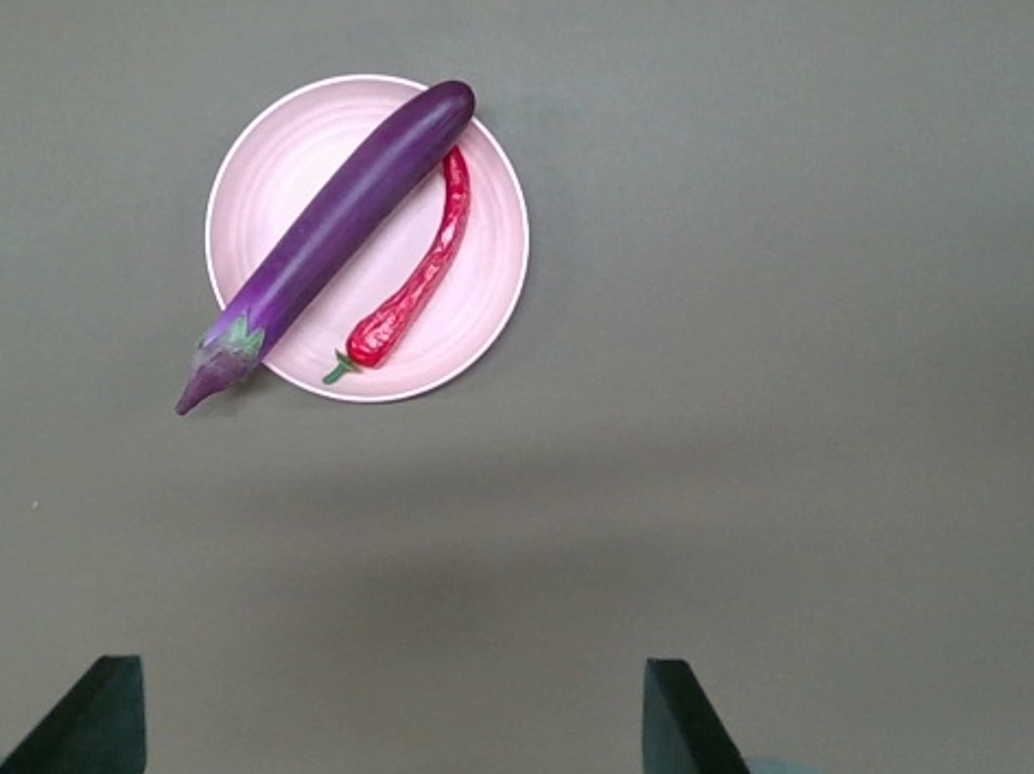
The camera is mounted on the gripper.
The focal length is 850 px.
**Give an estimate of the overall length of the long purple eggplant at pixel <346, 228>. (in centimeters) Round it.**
25cm or so.

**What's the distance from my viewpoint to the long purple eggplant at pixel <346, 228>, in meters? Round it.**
About 0.47m from the camera.

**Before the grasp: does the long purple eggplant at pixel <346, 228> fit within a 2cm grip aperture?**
no

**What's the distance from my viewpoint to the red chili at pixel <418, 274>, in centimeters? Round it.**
About 52cm.

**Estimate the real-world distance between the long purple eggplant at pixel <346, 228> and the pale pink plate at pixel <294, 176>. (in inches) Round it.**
3in or so.

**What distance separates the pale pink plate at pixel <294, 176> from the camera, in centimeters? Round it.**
I'd estimate 53cm.

